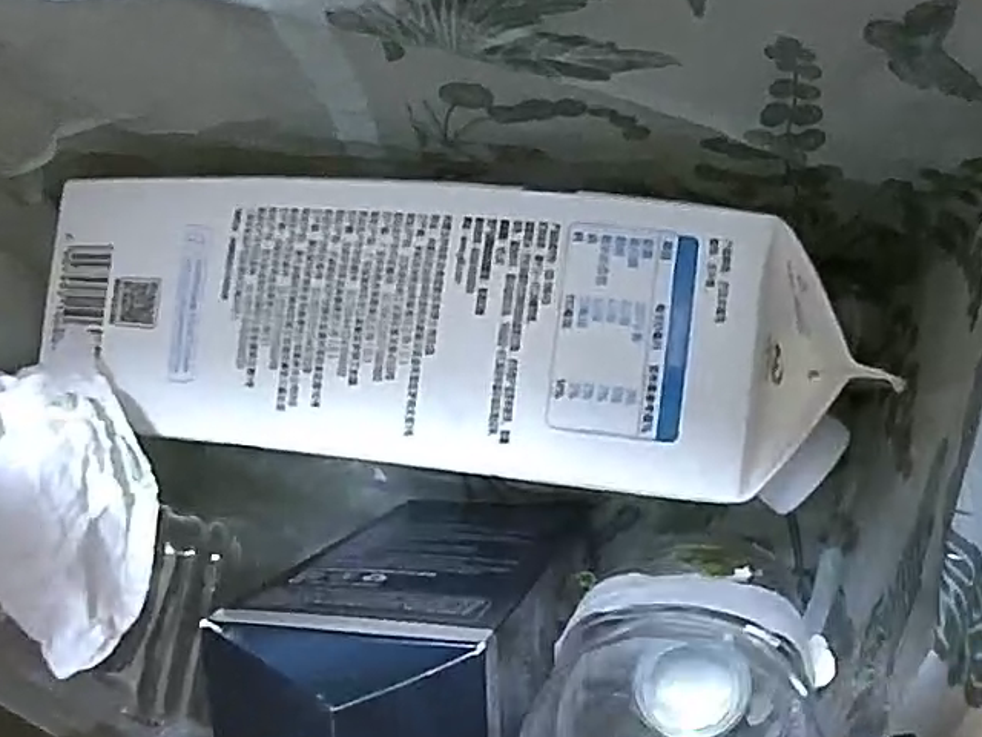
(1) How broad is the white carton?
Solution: approximately 2.7in
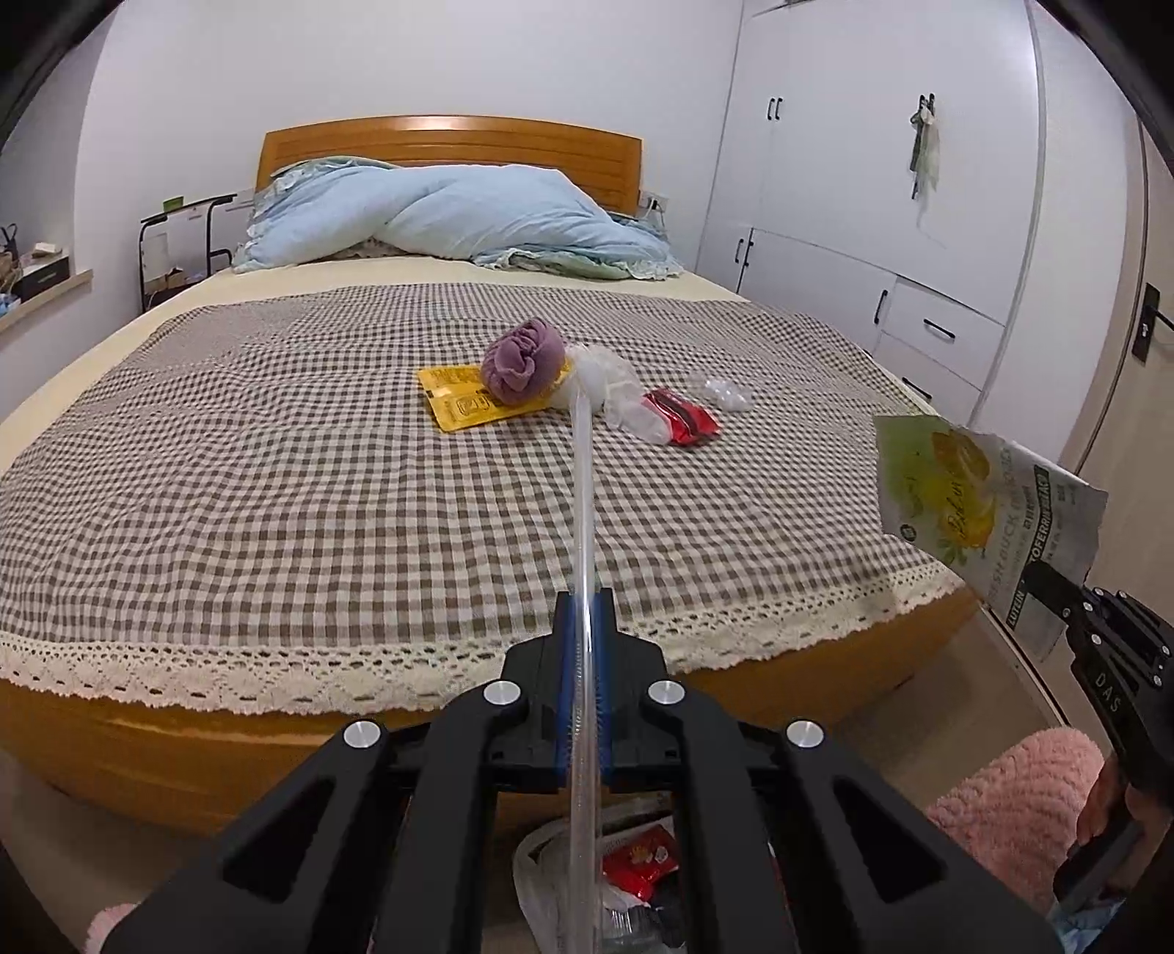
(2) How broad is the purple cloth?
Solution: approximately 3.0in
